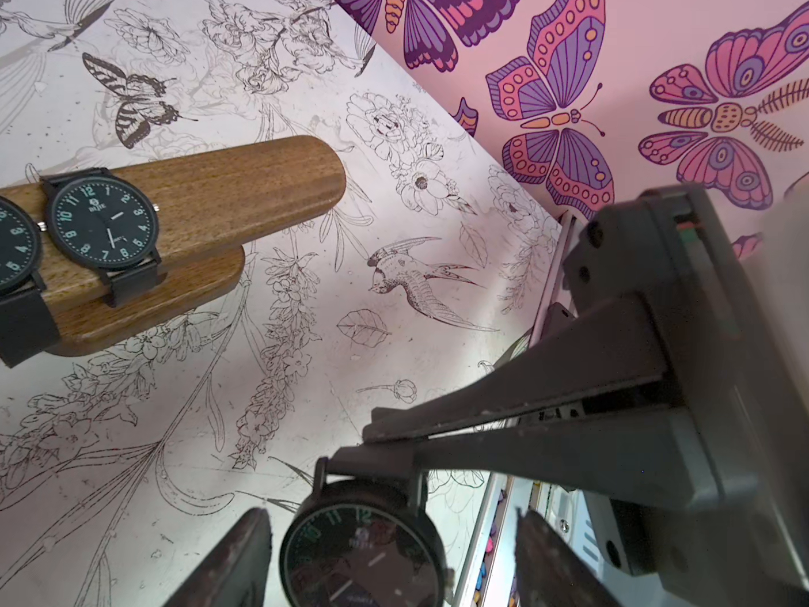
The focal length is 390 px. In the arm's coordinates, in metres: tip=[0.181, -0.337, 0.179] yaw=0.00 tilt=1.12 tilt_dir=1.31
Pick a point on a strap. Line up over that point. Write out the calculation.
Strap: at (16, 320)
Going straight down, the gripper lands at: (396, 531)
Offset right in the picture ≈ -0.122 m
Offset up in the picture ≈ 0.073 m
Picture right, in the arm's axes = (cos(yaw), sin(yaw)) = (cos(0.00), sin(0.00)) = (1.000, 0.000)
Picture up, in the arm's axes = (-sin(yaw), cos(yaw)) = (0.000, 1.000)
Move = offset right × picture right + offset up × picture up = -0.122 × (1.000, 0.000) + 0.073 × (0.000, 1.000) = (-0.122, 0.073) m
Goal = tip + move = (0.181, -0.337) + (-0.122, 0.073) = (0.059, -0.264) m
Length of the move = √((-0.122)² + 0.073²) = 0.142 m
Already lined up (within 0.02 m)? 0.142 ≥ 0.02, so no
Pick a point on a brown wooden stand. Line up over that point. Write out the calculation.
Brown wooden stand: at (231, 195)
Going straight down, the gripper lands at: (396, 531)
Offset right in the picture ≈ -0.062 m
Offset up in the picture ≈ 0.165 m
Picture right, in the arm's axes = (cos(yaw), sin(yaw)) = (cos(0.00), sin(0.00)) = (1.000, 0.000)
Picture up, in the arm's axes = (-sin(yaw), cos(yaw)) = (0.000, 1.000)
Move = offset right × picture right + offset up × picture up = -0.062 × (1.000, 0.000) + 0.165 × (0.000, 1.000) = (-0.062, 0.165) m
Goal = tip + move = (0.181, -0.337) + (-0.062, 0.165) = (0.119, -0.172) m
Length of the move = √((-0.062)² + 0.165²) = 0.176 m
Already lined up (within 0.02 m)? 0.176 ≥ 0.02, so no
